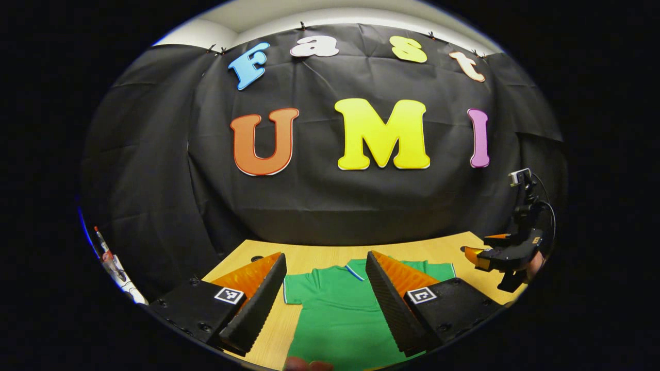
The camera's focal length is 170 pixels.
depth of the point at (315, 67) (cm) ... 50.3
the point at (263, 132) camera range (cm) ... 57.1
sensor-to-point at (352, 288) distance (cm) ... 36.5
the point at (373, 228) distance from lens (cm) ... 59.6
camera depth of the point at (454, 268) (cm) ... 35.3
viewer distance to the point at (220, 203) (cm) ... 62.1
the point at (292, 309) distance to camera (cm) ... 29.0
